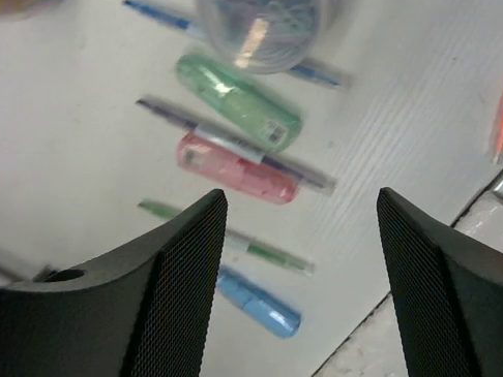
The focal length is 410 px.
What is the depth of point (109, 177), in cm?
31.9
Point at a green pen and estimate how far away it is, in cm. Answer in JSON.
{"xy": [237, 241], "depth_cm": 32.0}
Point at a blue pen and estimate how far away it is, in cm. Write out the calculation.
Position in the image: (267, 310)
Edges: (247, 314), (264, 290)
Size in the image = √((264 − 247)² + (314 − 290)²) = 29 px
Physical size ≈ 2.4 cm
Distance = focal length × physical size ÷ size in the image = 410 × 2.4 ÷ 29 = 33.9 cm
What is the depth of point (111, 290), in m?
0.065
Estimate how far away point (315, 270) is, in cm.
31.6
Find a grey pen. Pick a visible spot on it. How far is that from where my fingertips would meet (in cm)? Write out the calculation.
Where the fingertips would meet: at (302, 192), depth ≈ 14.9 cm
Grey pen: at (170, 112), depth ≈ 27.7 cm
Ahead = object depth − fingertip depth = 27.7 − 14.9 = 12.8 cm
Right of the fingertips ≈ -9.1 cm
Down from the fingertips ≈ -4.0 cm
Distance = √(ahead² + right² + down²) = √(12.8² + (-9.1)² + (-4.0)²) = 16.2 cm
